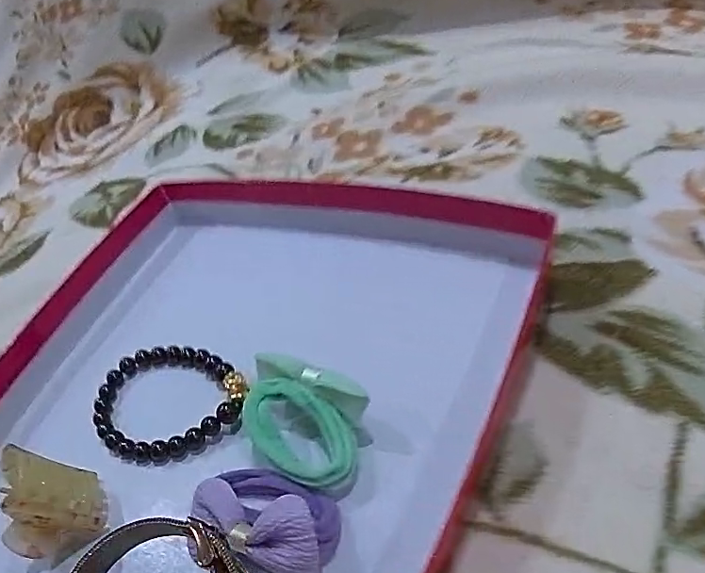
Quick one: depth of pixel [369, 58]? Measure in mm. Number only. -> 435
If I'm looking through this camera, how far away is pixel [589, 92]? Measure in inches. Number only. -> 13.1
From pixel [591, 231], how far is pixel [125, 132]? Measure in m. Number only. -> 0.391
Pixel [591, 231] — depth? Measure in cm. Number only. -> 25.0
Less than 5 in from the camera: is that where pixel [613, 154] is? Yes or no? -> No
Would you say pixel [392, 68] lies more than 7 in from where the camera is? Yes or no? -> Yes
